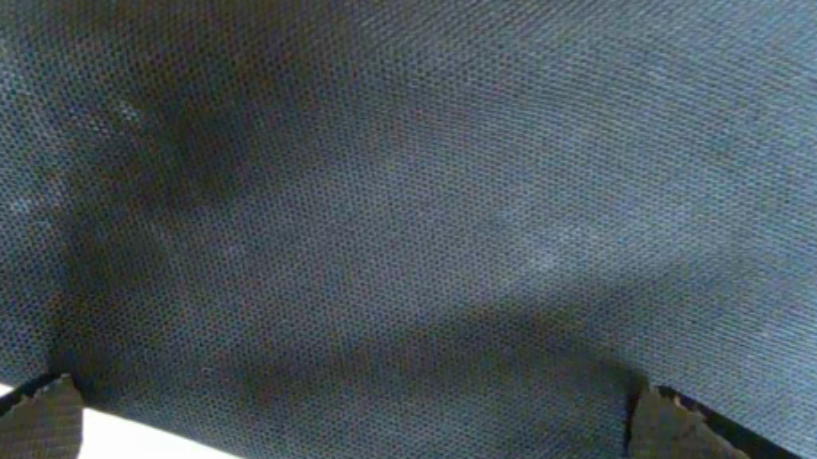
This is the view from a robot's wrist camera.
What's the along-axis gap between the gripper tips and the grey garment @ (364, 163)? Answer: About 2.1 centimeters along the axis.
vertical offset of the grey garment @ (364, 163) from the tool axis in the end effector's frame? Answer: It's 3.5 centimeters up.
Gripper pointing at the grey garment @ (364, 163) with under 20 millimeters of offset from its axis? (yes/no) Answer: no
